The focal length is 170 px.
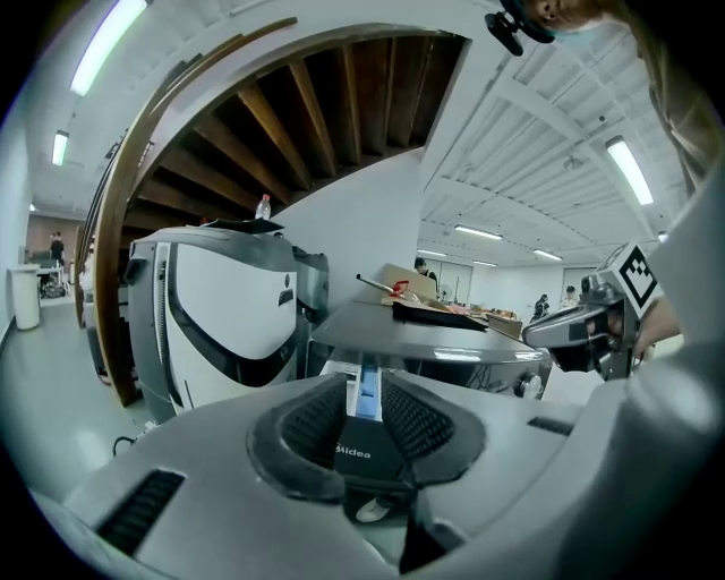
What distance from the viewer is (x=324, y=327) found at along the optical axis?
368mm

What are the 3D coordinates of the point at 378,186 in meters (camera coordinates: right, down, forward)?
(0.152, -1.043, 1.550)

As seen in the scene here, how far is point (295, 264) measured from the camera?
2.490ft

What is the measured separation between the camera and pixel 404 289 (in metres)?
1.136

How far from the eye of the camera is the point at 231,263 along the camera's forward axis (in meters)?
0.397

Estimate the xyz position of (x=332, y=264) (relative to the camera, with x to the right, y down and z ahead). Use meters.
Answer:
(-0.303, -0.254, 1.632)

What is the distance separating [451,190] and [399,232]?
4.871 feet

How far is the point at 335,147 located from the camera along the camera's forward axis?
1221mm

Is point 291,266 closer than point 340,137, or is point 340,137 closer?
point 291,266

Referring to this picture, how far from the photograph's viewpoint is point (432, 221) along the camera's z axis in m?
3.534

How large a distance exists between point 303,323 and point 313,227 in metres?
0.968

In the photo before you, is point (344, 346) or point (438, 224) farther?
point (438, 224)

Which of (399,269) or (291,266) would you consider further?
(399,269)

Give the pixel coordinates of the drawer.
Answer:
(354, 385)

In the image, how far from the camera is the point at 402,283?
1.137 meters

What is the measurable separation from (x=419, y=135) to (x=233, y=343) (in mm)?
2179

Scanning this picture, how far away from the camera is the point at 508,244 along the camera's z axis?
3651mm

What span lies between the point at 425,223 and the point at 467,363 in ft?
13.096
